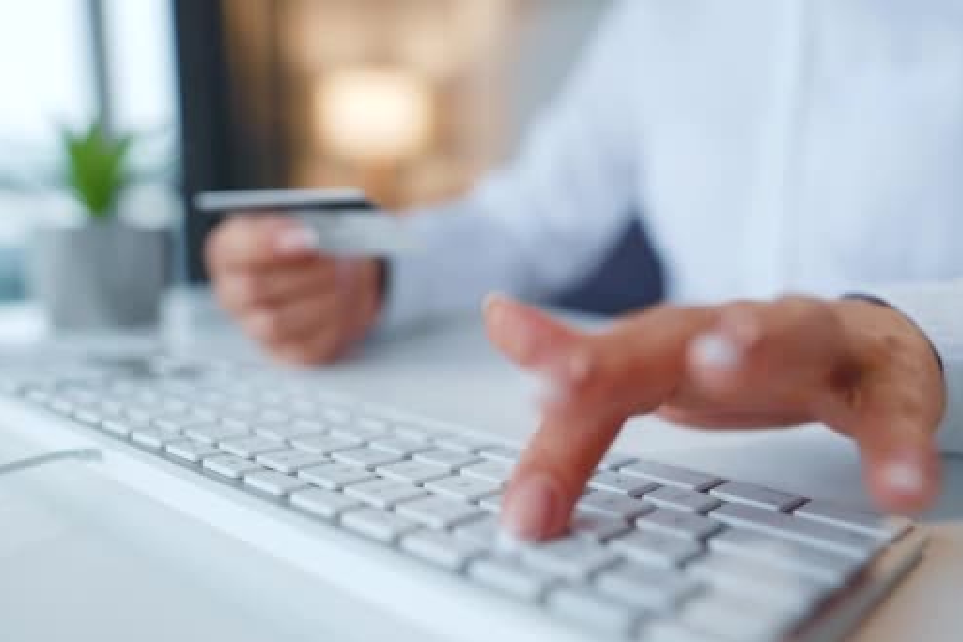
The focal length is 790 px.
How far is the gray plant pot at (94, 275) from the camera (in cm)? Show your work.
Edges: (33, 275), (169, 275)
Real span ≈ 12.5 cm
Span in the image = 169 − 33 = 136 px
Depth = focal length × real span ÷ span in the image = 790 × 12.5 ÷ 136 = 72.6 cm
